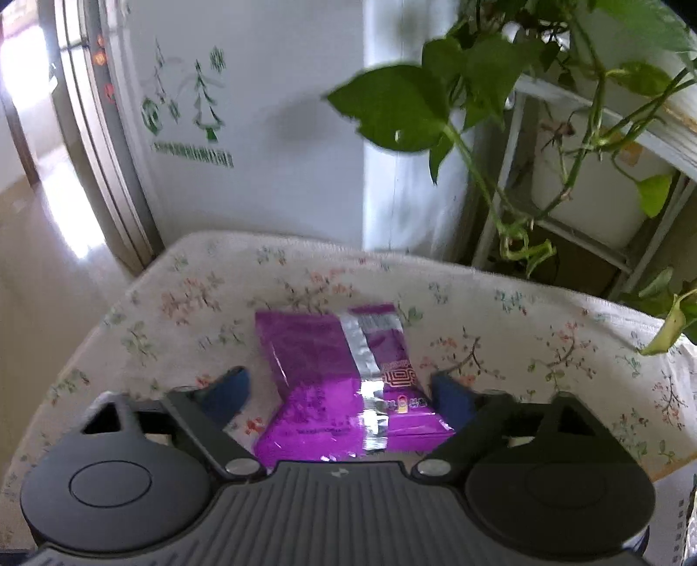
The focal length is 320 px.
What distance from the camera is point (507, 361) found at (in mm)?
188

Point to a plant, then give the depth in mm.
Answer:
(501, 87), 120 mm

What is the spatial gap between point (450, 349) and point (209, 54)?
31.0 centimetres

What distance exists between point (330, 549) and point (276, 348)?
13.1 centimetres

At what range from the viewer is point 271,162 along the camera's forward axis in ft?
0.843

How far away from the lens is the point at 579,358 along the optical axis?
0.604 feet

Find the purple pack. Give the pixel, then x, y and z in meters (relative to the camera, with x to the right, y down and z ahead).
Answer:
(336,374), at (-0.001, 0.034, 0.140)

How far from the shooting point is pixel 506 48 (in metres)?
0.119

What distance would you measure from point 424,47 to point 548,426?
247 mm

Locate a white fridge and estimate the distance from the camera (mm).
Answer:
(269, 109), 218 mm

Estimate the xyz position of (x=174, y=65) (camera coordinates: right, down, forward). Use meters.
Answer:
(-0.174, -0.245, 0.243)

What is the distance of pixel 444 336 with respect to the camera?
0.672 ft

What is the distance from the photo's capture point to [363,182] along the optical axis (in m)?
0.217

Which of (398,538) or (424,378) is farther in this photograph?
(424,378)

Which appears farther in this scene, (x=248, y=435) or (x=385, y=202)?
(x=385, y=202)

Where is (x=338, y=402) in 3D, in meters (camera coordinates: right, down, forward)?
(0.000, 0.044, 0.132)

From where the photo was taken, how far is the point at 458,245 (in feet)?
1.636

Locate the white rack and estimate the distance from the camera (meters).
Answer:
[507, 158], 0.352 meters

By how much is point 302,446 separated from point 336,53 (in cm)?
21.7

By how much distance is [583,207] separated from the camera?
13.59 inches

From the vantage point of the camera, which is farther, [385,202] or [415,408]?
[385,202]
